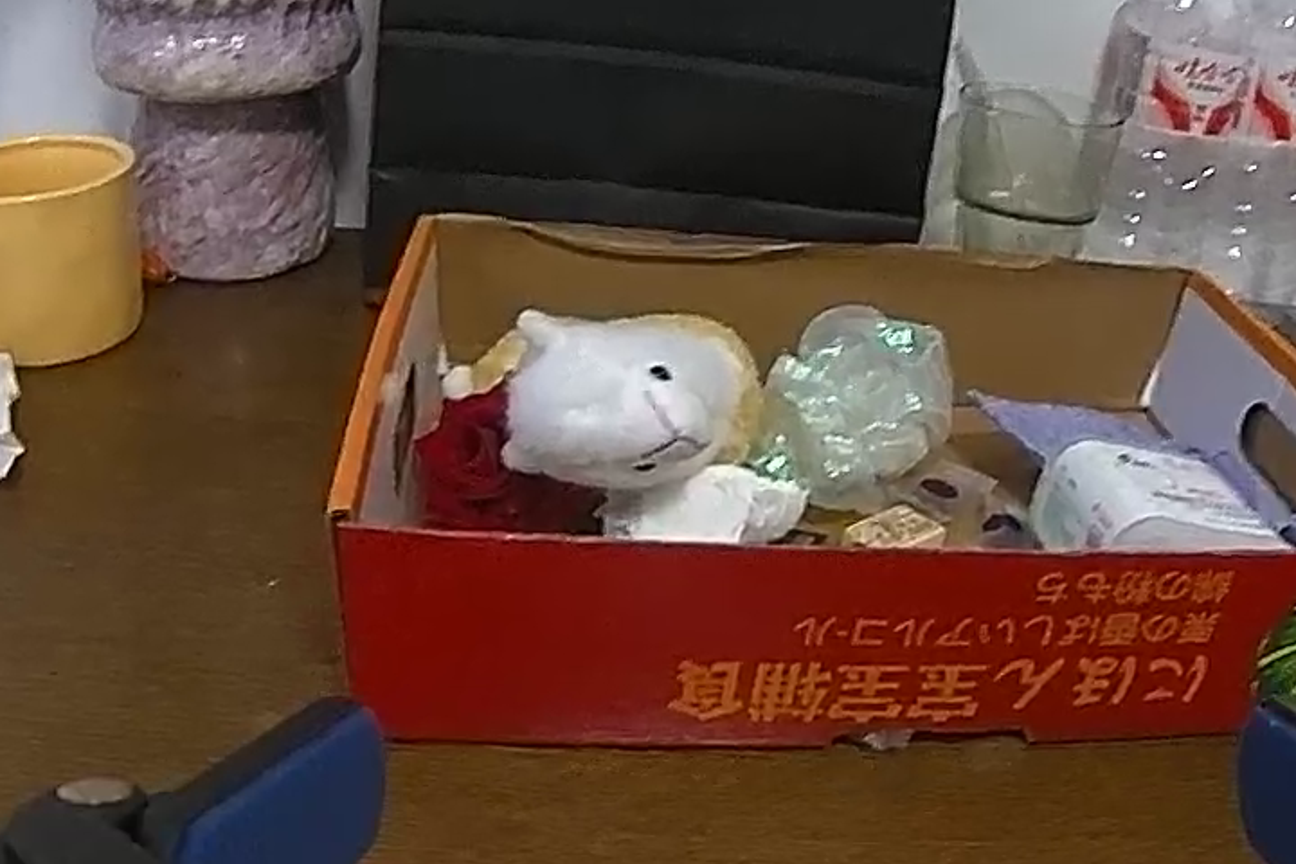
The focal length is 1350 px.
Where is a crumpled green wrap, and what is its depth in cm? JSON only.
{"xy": [866, 387], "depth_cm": 46.7}
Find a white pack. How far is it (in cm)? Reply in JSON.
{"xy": [1154, 495], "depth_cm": 39.7}
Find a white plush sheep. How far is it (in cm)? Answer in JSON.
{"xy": [623, 405], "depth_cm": 38.0}
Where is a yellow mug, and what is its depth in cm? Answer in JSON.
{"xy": [29, 252], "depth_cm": 47.9}
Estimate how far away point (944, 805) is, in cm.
35.3
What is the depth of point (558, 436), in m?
0.38
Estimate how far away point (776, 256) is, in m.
0.54
